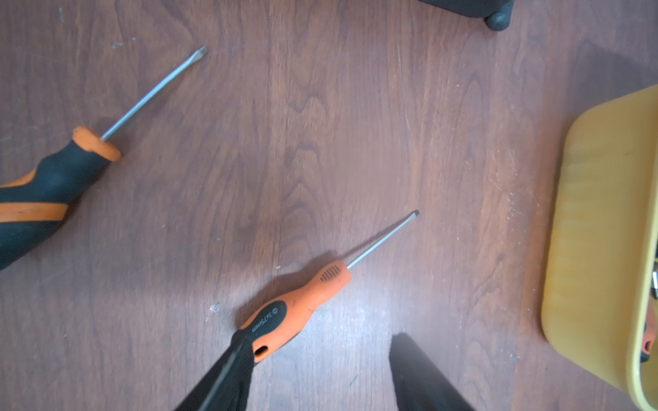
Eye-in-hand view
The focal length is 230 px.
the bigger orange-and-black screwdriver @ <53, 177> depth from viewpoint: 110 mm
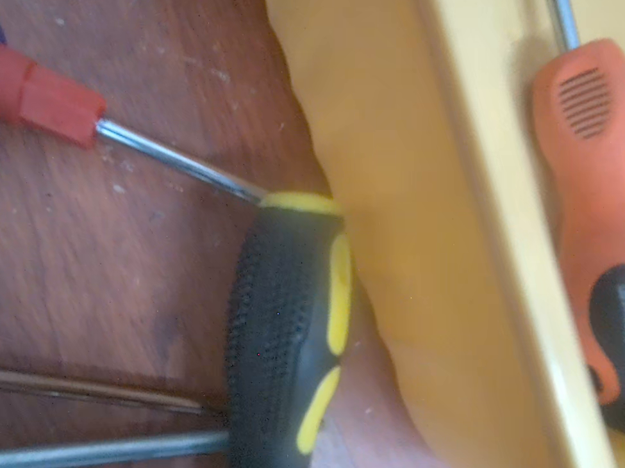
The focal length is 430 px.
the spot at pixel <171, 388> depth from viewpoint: 101 mm
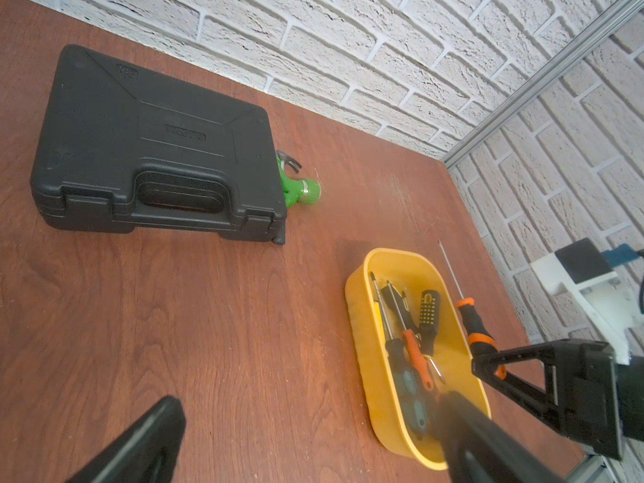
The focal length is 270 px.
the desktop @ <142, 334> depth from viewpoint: 252 mm
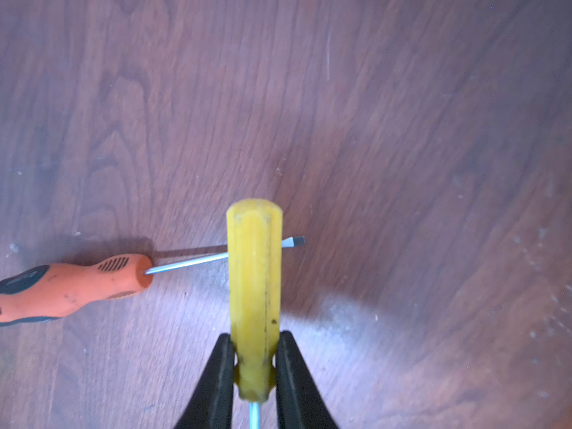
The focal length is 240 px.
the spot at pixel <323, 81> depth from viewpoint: 91 mm
